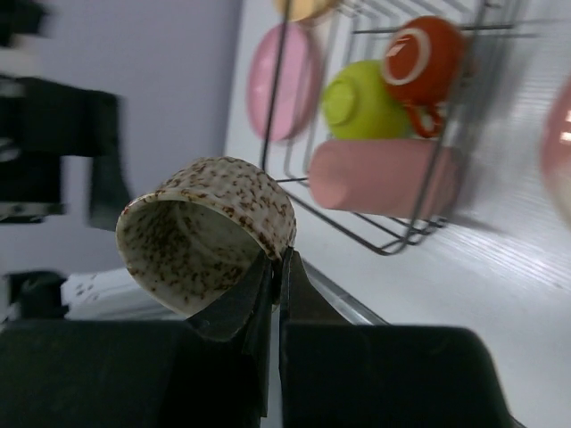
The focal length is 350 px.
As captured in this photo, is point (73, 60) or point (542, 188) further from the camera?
point (73, 60)

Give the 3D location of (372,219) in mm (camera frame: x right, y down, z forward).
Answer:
(107, 10, 469)

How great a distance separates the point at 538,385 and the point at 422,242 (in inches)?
6.67

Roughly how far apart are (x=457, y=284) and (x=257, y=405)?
0.356m

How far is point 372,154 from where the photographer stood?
30.0 cm

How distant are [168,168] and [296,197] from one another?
0.371m

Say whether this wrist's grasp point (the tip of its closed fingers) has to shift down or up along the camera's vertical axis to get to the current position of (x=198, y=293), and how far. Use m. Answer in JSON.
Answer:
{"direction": "down", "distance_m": 0.021}

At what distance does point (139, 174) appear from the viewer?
0.787 m

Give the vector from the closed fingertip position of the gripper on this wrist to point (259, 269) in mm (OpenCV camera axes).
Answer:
(-6, 0, -35)

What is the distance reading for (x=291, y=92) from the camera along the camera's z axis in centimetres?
60.3

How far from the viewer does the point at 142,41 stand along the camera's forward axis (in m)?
0.703

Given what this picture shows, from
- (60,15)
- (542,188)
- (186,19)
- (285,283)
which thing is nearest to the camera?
(285,283)

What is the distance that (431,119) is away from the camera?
354 millimetres

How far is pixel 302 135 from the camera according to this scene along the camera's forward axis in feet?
1.935

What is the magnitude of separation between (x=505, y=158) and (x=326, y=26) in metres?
0.345

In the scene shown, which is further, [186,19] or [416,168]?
[186,19]

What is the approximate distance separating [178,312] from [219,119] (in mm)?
741

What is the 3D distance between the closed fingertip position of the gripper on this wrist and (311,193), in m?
0.182

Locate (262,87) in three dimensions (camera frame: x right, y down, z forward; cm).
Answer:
(-5.7, -23.8, 67.1)

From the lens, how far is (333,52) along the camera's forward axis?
1.714 ft

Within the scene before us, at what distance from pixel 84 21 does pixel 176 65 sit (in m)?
0.178

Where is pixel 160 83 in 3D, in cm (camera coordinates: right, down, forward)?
(-28.4, -27.6, 74.6)

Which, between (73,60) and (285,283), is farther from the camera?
(73,60)

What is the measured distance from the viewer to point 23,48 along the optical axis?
234mm

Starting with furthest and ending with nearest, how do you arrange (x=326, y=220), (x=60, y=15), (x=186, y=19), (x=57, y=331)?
(x=186, y=19) → (x=60, y=15) → (x=326, y=220) → (x=57, y=331)

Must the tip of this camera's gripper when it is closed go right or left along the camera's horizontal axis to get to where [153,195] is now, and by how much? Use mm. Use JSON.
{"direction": "left", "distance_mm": 45}

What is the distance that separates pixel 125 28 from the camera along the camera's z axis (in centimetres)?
68.0
